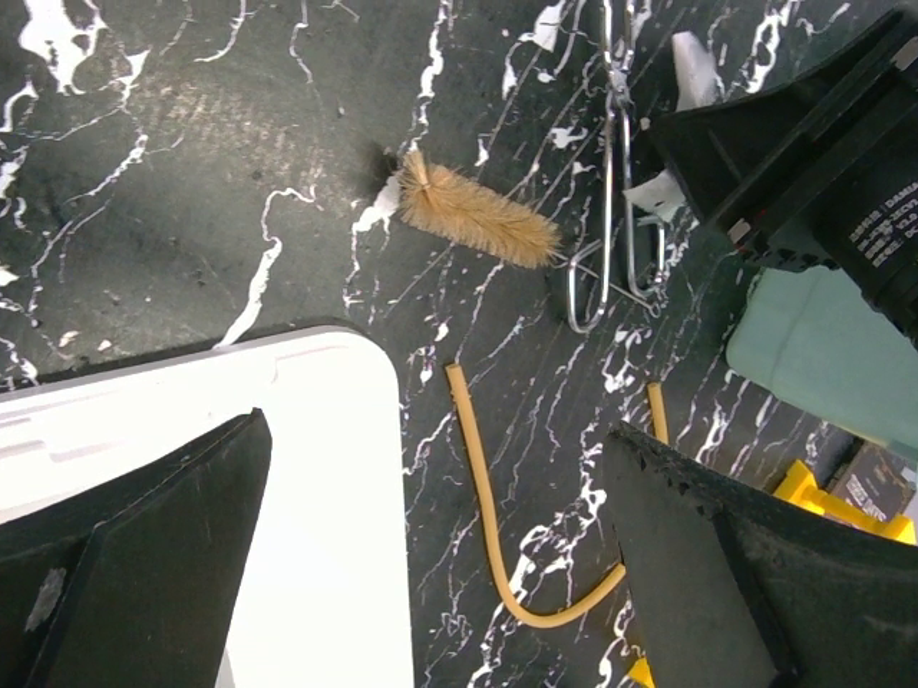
**What's the brush at pixel [453, 208]'s width?
A) 2.6 centimeters B) 1.2 centimeters C) 0.6 centimeters**
A) 2.6 centimeters

